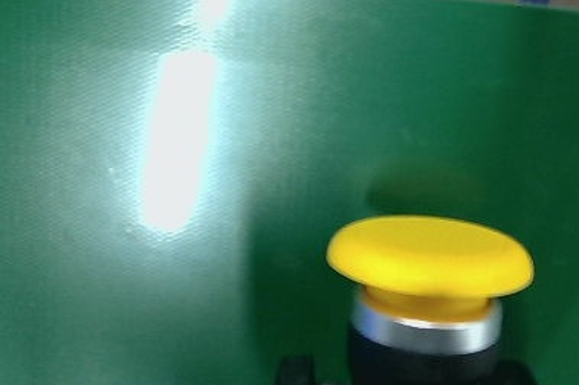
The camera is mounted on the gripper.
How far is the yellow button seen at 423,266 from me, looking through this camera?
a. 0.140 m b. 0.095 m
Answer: a
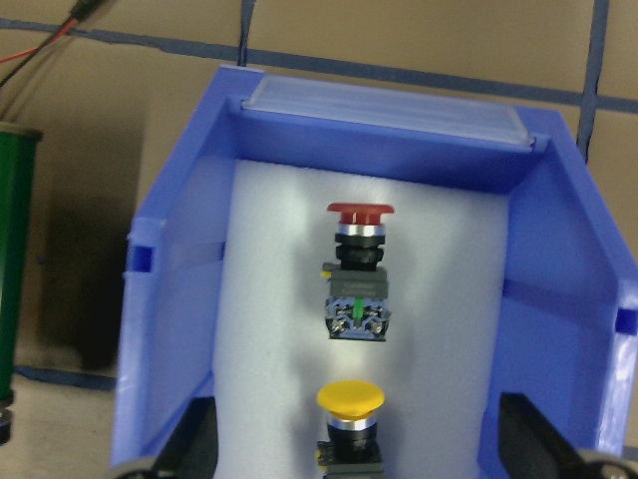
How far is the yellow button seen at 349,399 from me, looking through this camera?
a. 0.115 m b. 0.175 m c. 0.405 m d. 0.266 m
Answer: d
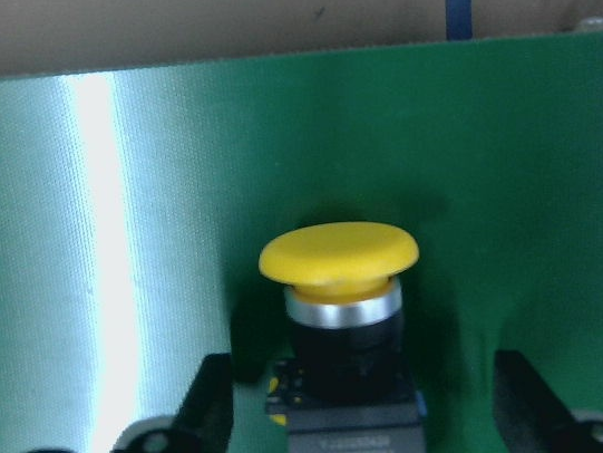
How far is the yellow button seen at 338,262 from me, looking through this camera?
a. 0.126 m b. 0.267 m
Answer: a
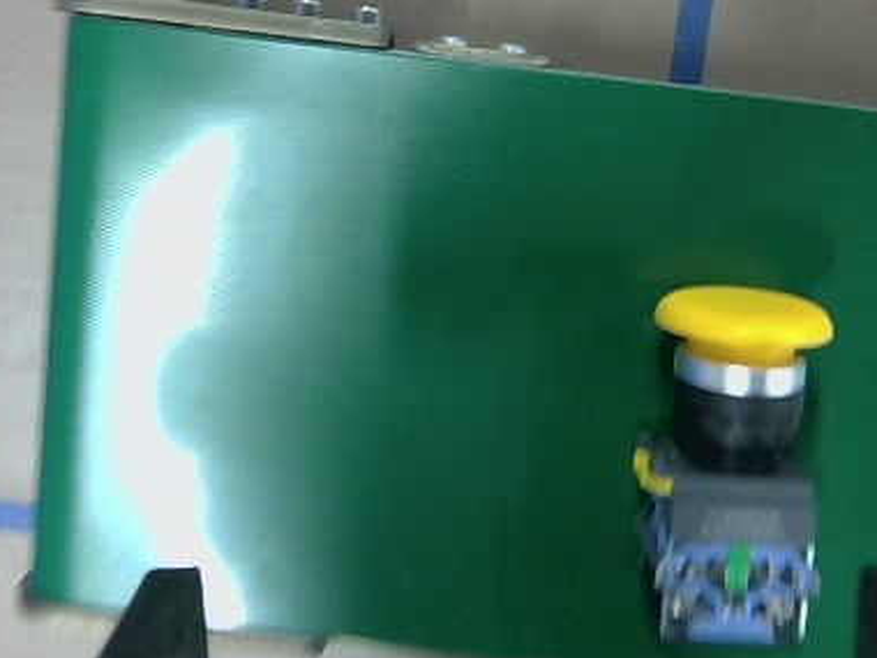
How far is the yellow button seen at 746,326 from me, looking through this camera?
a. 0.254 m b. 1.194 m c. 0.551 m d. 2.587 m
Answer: a
